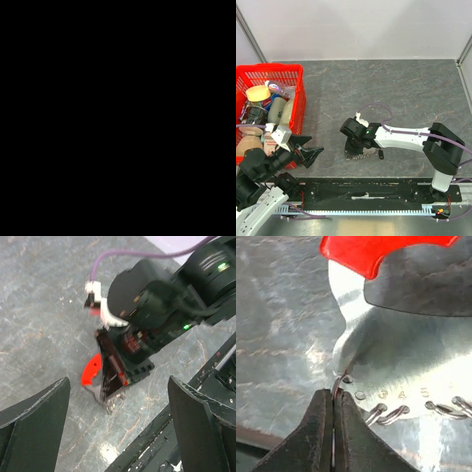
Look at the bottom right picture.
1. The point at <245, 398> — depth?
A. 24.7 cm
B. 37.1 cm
A.
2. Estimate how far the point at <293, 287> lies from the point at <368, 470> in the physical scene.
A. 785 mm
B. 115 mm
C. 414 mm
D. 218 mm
B.
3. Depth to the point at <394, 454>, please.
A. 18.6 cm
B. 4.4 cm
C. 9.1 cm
C.
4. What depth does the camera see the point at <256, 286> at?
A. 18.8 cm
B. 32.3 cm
A.
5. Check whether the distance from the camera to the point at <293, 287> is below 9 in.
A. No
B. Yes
B.
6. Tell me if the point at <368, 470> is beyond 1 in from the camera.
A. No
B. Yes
B.
